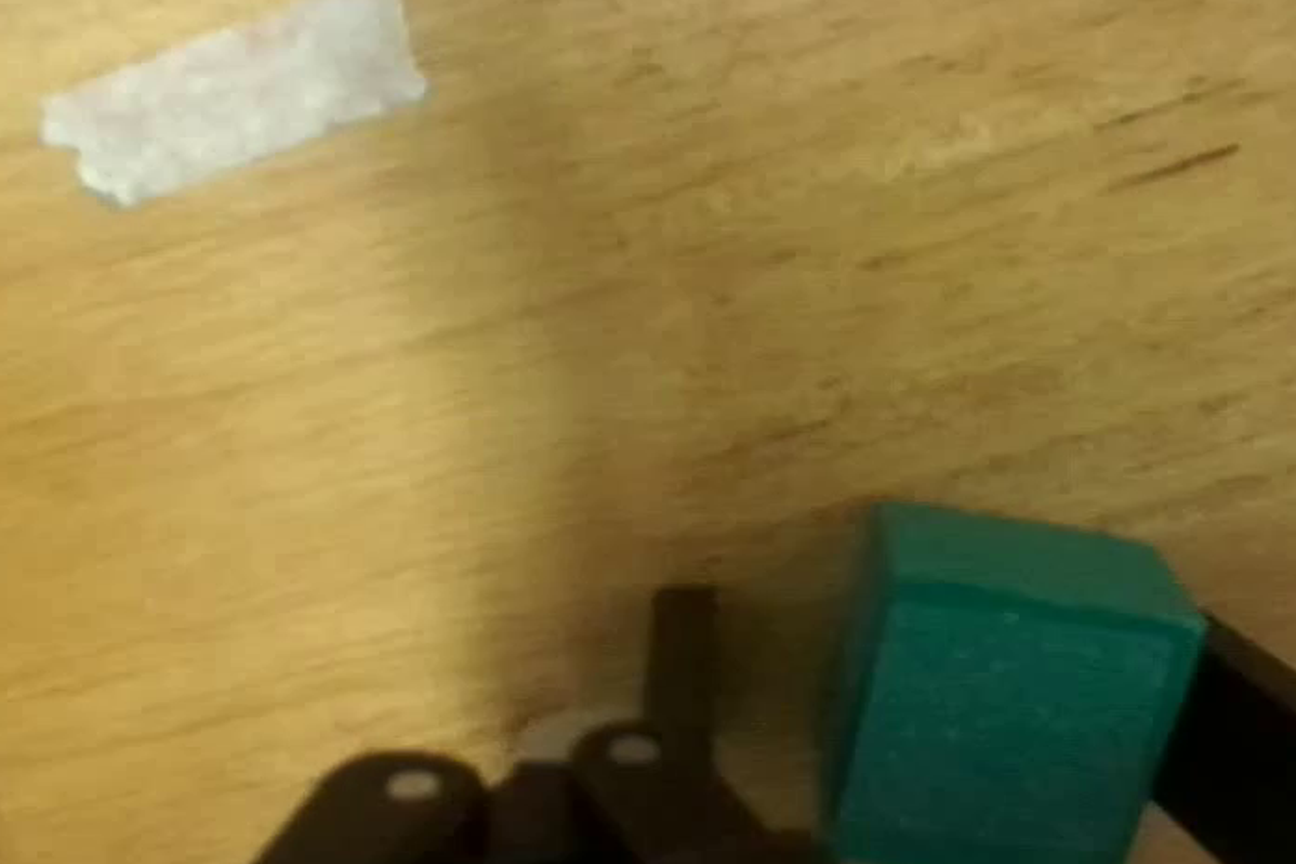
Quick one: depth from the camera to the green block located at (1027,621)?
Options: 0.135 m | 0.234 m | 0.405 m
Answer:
0.135 m
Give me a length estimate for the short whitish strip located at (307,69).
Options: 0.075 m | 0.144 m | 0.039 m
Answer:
0.039 m
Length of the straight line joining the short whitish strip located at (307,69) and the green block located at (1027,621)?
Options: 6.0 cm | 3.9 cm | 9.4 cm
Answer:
9.4 cm
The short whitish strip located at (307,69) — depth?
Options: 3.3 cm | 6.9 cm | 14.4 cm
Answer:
14.4 cm
